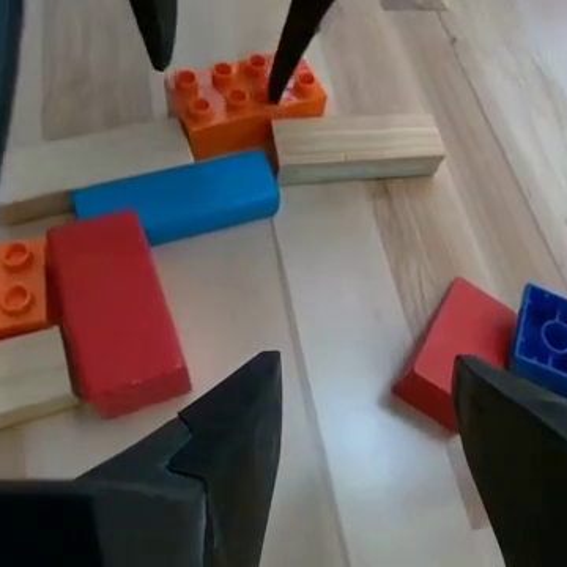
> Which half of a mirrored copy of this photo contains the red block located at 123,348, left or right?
right
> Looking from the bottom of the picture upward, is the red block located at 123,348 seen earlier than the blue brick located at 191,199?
yes
